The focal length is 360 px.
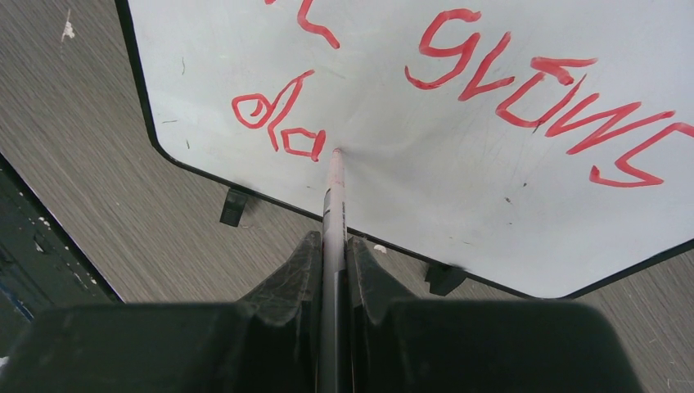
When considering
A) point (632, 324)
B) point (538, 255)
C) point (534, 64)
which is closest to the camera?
point (534, 64)

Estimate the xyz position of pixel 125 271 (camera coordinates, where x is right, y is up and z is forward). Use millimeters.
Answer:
(-170, -55, 275)

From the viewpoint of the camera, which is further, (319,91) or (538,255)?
(538,255)

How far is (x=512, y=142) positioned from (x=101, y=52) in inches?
11.18

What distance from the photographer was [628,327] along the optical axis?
0.283 meters

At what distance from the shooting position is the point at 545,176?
16.6cm

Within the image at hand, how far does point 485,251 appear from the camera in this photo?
22.3 centimetres

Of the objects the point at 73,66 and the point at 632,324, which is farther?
the point at 632,324

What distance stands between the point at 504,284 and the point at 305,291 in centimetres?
20.5

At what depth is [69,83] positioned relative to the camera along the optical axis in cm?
25.9

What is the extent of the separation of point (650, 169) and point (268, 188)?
19.9 centimetres

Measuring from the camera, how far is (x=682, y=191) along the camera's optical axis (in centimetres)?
15.2

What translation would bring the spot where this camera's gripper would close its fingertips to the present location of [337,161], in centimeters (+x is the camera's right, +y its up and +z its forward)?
(0.1, 3.8, 3.2)

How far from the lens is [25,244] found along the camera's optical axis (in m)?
0.271

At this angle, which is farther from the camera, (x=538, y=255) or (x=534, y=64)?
(x=538, y=255)

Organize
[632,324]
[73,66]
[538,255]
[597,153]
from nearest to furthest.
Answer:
[597,153], [538,255], [73,66], [632,324]

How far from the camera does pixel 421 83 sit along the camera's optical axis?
146 mm

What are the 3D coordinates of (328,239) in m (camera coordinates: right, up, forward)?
(-0.005, -0.015, 0.135)

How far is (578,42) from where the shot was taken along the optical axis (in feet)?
0.389

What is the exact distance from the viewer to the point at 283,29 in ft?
0.470

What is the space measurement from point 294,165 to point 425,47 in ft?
0.339

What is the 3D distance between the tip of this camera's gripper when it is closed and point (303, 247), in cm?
2.3

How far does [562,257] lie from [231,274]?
0.751ft

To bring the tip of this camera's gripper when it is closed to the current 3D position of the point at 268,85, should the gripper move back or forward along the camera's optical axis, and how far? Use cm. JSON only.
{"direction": "forward", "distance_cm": 1.9}

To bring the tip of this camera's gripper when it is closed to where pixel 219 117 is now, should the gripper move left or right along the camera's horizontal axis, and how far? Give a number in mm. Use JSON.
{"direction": "left", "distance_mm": 64}

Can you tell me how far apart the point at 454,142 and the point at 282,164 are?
0.325 ft

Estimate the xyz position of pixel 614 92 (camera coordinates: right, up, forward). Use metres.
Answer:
(0.099, 0.040, 0.128)
